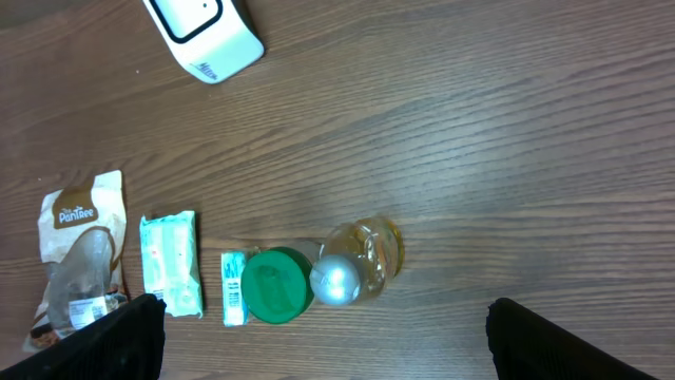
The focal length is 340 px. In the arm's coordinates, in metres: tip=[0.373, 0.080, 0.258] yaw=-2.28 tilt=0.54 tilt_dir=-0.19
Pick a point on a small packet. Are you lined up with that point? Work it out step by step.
Small packet: at (233, 259)
Going straight down, the gripper lands at: (409, 232)
Error right in the image ≈ -0.175 m
Error up in the image ≈ -0.029 m
Image right, in the arm's axes = (cos(yaw), sin(yaw)) = (cos(-2.28), sin(-2.28)) = (-0.651, -0.759)
Image up, in the arm's axes = (-sin(yaw), cos(yaw)) = (0.759, -0.651)
Move = error right × image right + error up × image up = -0.175 × (-0.651, -0.759) + (-0.029) × (0.759, -0.651) = (0.092, 0.152) m
New position = tip + move = (0.373, 0.080) + (0.092, 0.152) = (0.465, 0.232) m
Distance to move = √(0.092² + 0.152²) = 0.178 m
Lined up (within 0.02 m)? 0.178 ≥ 0.02, so no
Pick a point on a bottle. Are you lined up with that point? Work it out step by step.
Bottle: at (360, 263)
Going straight down, the gripper lands at: (409, 232)
Error right in the image ≈ -0.019 m
Error up in the image ≈ -0.007 m
Image right, in the arm's axes = (cos(yaw), sin(yaw)) = (cos(-2.28), sin(-2.28)) = (-0.651, -0.759)
Image up, in the arm's axes = (-sin(yaw), cos(yaw)) = (0.759, -0.651)
Move = error right × image right + error up × image up = -0.019 × (-0.651, -0.759) + (-0.007) × (0.759, -0.651) = (0.007, 0.019) m
New position = tip + move = (0.373, 0.080) + (0.007, 0.019) = (0.380, 0.099) m
Distance to move = √(0.007² + 0.019²) = 0.02025 m
Lined up (within 0.02 m)? 0.02025 ≥ 0.02, so no
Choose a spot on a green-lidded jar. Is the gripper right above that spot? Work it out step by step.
Green-lidded jar: at (277, 293)
Going straight down, the gripper lands at: (409, 232)
Error right in the image ≈ -0.107 m
Error up in the image ≈ -0.050 m
Image right, in the arm's axes = (cos(yaw), sin(yaw)) = (cos(-2.28), sin(-2.28)) = (-0.651, -0.759)
Image up, in the arm's axes = (-sin(yaw), cos(yaw)) = (0.759, -0.651)
Move = error right × image right + error up × image up = -0.107 × (-0.651, -0.759) + (-0.050) × (0.759, -0.651) = (0.032, 0.114) m
New position = tip + move = (0.373, 0.080) + (0.032, 0.114) = (0.405, 0.194) m
Distance to move = √(0.032² + 0.114²) = 0.118 m
Lined up (within 0.02 m)? 0.118 ≥ 0.02, so no
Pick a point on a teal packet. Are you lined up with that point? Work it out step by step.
Teal packet: at (167, 232)
Going straight down, the gripper lands at: (409, 232)
Error right in the image ≈ -0.284 m
Error up in the image ≈ -0.008 m
Image right, in the arm's axes = (cos(yaw), sin(yaw)) = (cos(-2.28), sin(-2.28)) = (-0.651, -0.759)
Image up, in the arm's axes = (-sin(yaw), cos(yaw)) = (0.759, -0.651)
Move = error right × image right + error up × image up = -0.284 × (-0.651, -0.759) + (-0.008) × (0.759, -0.651) = (0.179, 0.221) m
New position = tip + move = (0.373, 0.080) + (0.179, 0.221) = (0.552, 0.301) m
Distance to move = √(0.179² + 0.221²) = 0.284 m
Lined up (within 0.02 m)? 0.284 ≥ 0.02, so no
